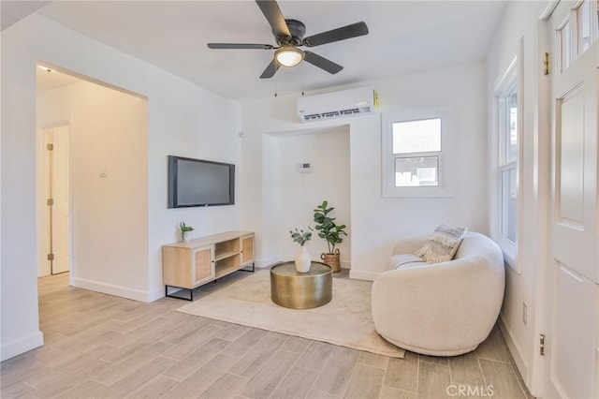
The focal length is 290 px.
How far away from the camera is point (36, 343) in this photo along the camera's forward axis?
2258 millimetres

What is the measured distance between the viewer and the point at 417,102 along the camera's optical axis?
3.63 metres

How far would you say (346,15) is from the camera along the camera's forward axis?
241 cm

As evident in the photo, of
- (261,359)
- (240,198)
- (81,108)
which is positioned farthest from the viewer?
(240,198)

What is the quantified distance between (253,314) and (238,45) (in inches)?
96.3

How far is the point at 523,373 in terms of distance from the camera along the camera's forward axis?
1799 mm

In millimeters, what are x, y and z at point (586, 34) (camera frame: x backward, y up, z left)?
(-1269, 725, -1259)

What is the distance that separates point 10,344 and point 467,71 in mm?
4990

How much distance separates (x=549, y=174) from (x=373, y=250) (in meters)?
2.49

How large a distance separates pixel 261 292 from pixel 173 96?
8.65ft

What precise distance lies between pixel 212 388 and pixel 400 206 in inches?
114

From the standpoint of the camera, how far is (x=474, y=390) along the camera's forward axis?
172cm

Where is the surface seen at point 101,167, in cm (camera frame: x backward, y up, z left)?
(-356, 40, 244)

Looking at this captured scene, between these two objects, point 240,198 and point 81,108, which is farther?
point 240,198

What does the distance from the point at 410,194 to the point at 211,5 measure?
9.59ft

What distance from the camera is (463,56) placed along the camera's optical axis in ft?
10.5

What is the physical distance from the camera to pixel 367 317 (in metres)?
2.72

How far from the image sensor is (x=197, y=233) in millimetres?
3924

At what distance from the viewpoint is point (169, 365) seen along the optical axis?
202 centimetres

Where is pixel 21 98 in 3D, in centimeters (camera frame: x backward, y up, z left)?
(-221, 77, 212)

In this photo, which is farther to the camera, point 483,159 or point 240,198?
point 240,198

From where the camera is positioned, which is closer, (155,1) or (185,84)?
(155,1)

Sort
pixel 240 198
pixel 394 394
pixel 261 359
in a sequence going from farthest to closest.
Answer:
1. pixel 240 198
2. pixel 261 359
3. pixel 394 394
